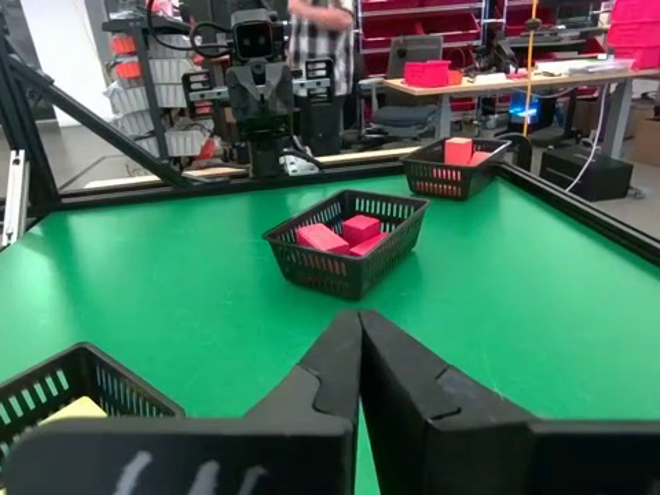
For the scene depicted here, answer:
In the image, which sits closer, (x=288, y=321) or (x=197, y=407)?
(x=197, y=407)

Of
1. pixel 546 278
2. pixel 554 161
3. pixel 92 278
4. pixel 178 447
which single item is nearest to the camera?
pixel 178 447

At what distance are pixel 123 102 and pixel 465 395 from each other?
2.98 m

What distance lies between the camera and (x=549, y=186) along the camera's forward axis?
1.963 ft

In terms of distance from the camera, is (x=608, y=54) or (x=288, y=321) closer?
(x=288, y=321)

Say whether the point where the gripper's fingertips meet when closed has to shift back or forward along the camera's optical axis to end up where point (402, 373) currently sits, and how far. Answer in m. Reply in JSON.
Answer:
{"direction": "back", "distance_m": 0.038}

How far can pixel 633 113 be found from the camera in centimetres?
351.5

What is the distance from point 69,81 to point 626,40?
4.90 metres

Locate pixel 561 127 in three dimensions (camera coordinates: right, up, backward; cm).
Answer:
(212.7, 110.8, -415.3)

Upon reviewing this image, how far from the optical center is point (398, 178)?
738mm

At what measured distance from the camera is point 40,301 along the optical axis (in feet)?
1.43

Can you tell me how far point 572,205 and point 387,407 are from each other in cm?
54.8

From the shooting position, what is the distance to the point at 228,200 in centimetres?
69.4

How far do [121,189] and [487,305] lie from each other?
62.1 cm

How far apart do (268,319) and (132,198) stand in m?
0.43

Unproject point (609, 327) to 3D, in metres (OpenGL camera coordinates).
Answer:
(0.217, -0.063, -0.351)

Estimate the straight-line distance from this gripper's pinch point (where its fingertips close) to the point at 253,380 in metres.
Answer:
0.23

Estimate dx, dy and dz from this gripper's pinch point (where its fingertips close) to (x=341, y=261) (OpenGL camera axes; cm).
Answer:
(0.3, 0.7, -27.2)

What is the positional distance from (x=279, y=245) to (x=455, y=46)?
4589 millimetres

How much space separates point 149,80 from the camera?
2.50m

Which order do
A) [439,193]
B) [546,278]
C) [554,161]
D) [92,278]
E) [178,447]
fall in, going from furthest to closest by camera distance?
[554,161] → [439,193] → [92,278] → [546,278] → [178,447]

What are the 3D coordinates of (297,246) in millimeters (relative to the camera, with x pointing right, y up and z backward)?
(-30, 1, -400)

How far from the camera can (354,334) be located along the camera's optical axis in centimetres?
8.8

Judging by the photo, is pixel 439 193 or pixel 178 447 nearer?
pixel 178 447

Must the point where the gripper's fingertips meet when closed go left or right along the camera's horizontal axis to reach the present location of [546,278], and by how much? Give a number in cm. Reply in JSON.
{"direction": "right", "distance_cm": 19.7}

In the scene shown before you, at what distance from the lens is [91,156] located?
4.01 meters

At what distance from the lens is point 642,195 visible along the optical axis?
2.84 meters
